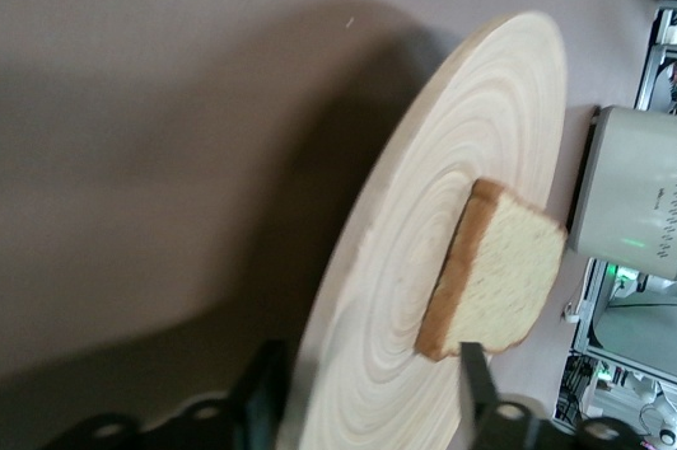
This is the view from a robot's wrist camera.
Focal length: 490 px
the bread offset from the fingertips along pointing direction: 12.6 centimetres
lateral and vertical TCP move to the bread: right: 6.6 centimetres; up: 0.0 centimetres
